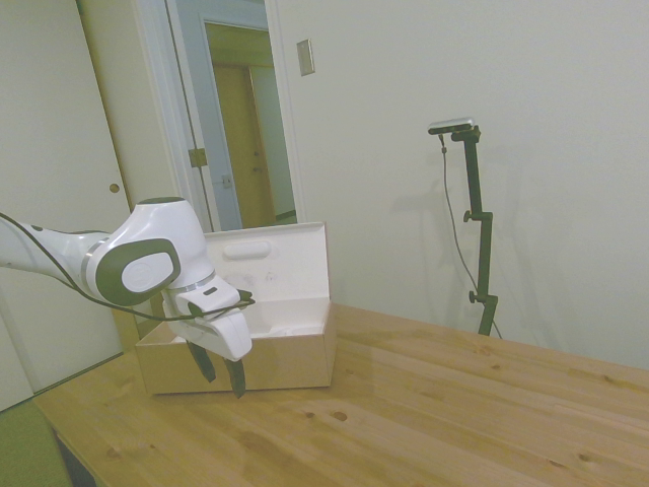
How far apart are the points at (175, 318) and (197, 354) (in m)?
0.075
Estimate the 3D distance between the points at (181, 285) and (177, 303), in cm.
3.0
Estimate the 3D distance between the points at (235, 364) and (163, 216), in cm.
26.2
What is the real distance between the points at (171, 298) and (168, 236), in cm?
10.1
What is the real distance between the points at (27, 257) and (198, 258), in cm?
21.5
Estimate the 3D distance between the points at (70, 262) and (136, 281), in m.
0.120
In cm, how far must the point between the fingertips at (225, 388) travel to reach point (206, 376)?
4.4
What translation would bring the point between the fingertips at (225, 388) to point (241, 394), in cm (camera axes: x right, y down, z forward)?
3.5, -0.2, -3.3
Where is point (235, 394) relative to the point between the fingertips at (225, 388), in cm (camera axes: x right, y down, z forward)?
2.8, -0.6, -4.4
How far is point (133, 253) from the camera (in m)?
0.516
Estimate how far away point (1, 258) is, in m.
0.504
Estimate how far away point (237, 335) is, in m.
0.597
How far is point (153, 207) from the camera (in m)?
0.560
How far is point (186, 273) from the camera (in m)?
0.593
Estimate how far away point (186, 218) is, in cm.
58.5
